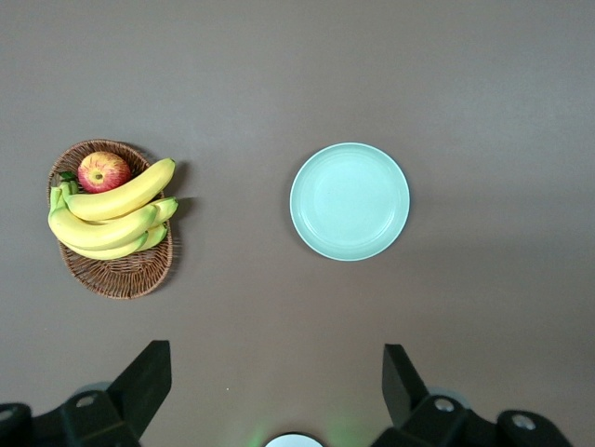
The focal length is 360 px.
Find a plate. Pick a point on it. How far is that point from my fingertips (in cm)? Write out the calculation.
Where the fingertips would meet: pixel (277, 363), depth ≈ 16.4 cm
Plate: pixel (350, 191), depth ≈ 61.8 cm
Ahead = object depth - fingertip depth = 61.8 - 16.4 = 45.4 cm
Right of the fingertips ≈ 9.5 cm
Down from the fingertips ≈ -12.4 cm
Distance = sqrt(ahead^2 + right^2 + down^2) = sqrt(45.4^2 + 9.5^2 + (-12.4)^2) = 48.0 cm
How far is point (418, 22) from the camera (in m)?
0.568
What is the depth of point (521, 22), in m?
0.563
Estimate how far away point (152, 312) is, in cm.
67.9
